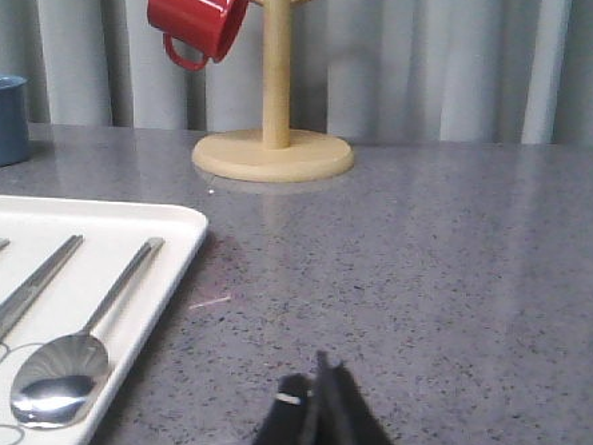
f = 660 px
pixel [425, 233] depth value	45.2 centimeters
pixel [358, 396] depth value	10.2 centimeters
the spoon seen at [64, 385]/pixel [178, 0] closer to camera	The spoon seen at [64, 385]
viewer distance to pixel [254, 110]	69.4 centimeters
3D dist the spoon seen at [64, 385] to pixel [254, 110]	47.0 centimeters
estimated depth of pixel [241, 177]	55.6 centimeters
